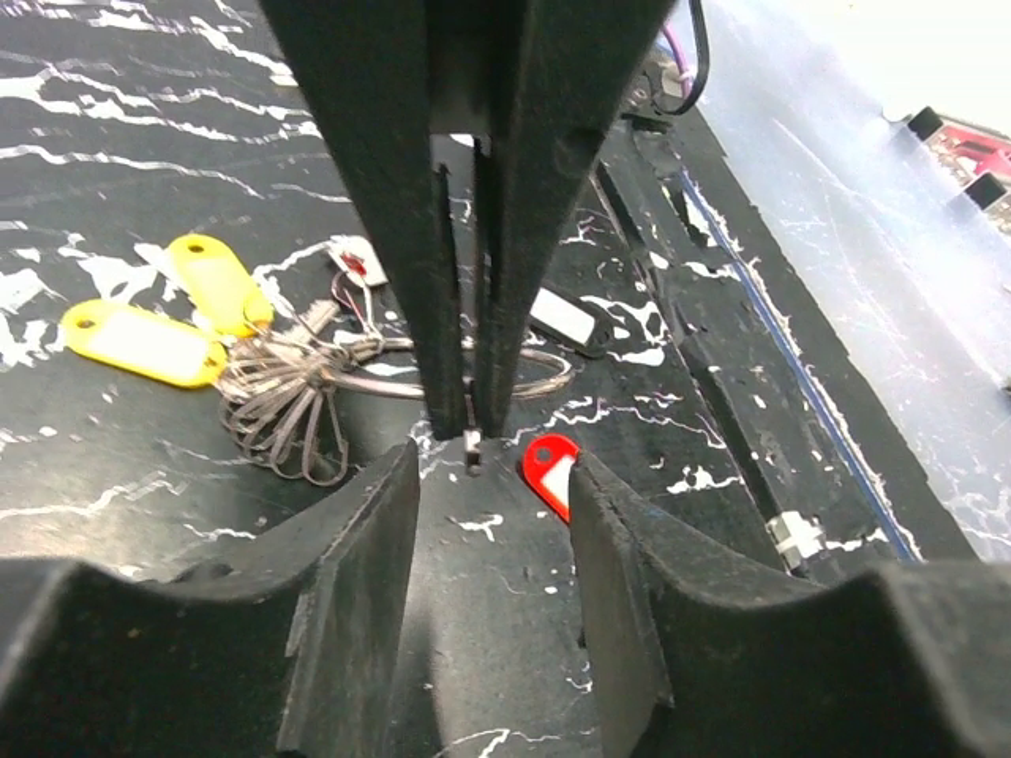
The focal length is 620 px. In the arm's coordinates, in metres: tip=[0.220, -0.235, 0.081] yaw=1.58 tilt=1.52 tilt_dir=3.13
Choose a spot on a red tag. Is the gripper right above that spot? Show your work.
Red tag: at (548, 458)
Where the gripper would land: (407, 554)
Gap right in the image ≈ 0.046 m
Gap up in the image ≈ 0.040 m
Image right, in the arm's axes = (cos(yaw), sin(yaw)) = (cos(1.58), sin(1.58)) = (-0.009, 1.000)
Image up, in the arm's axes = (-sin(yaw), cos(yaw)) = (-1.000, -0.009)
Move = gap right × image right + gap up × image up = 0.046 × (-0.009, 1.000) + 0.040 × (-1.000, -0.009) = (-0.040, 0.046) m
Target = tip + move = (0.220, -0.235) + (-0.040, 0.046) = (0.180, -0.189) m
Length of the move = √((-0.040)² + 0.046²) = 0.061 m
Lined up (within 0.02 m)? 0.061 ≥ 0.02, so no
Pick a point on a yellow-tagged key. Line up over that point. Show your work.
Yellow-tagged key: at (120, 335)
Where the gripper would land: (407, 554)
Gap right in the image ≈ -0.101 m
Gap up in the image ≈ 0.055 m
Image right, in the arm's axes = (cos(yaw), sin(yaw)) = (cos(1.58), sin(1.58)) = (-0.009, 1.000)
Image up, in the arm's axes = (-sin(yaw), cos(yaw)) = (-1.000, -0.009)
Move = gap right × image right + gap up × image up = -0.101 × (-0.009, 1.000) + 0.055 × (-1.000, -0.009) = (-0.054, -0.101) m
Target = tip + move = (0.220, -0.235) + (-0.054, -0.101) = (0.166, -0.336) m
Length of the move = √((-0.054)² + (-0.101)²) = 0.115 m
Already lined up (within 0.02 m)? 0.115 ≥ 0.02, so no
